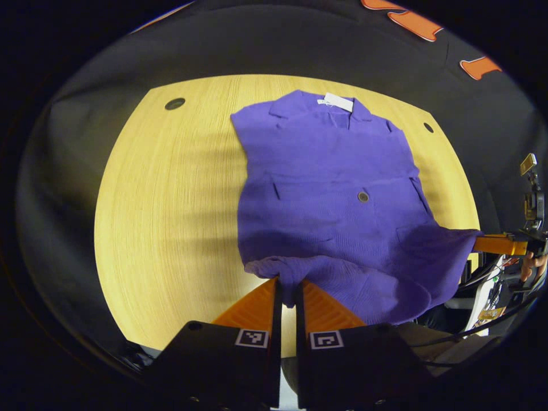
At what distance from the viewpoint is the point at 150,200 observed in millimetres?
298

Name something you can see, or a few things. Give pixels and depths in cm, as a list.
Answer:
- wooden table (170, 217): 28.9 cm
- purple buttoned garment (334, 193): 31.7 cm

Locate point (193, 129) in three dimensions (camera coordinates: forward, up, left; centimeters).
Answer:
(36.2, 20.0, 19.0)

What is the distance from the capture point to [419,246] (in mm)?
261

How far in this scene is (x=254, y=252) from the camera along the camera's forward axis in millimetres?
268

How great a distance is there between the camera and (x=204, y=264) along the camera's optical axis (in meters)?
0.266

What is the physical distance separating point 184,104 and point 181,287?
50.4 cm

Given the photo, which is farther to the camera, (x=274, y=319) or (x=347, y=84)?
(x=347, y=84)

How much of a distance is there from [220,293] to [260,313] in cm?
20.2

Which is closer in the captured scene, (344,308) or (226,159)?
(344,308)

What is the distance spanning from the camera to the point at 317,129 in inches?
14.56

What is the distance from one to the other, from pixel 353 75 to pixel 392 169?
416 mm

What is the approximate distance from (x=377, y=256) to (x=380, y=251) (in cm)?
1.3

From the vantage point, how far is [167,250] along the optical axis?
0.268m

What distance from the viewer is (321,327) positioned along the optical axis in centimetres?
7.2

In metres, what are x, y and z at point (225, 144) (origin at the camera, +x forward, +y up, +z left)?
(0.348, 0.143, 0.102)

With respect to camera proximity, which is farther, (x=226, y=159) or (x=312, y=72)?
(x=312, y=72)

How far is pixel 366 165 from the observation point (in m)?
0.343
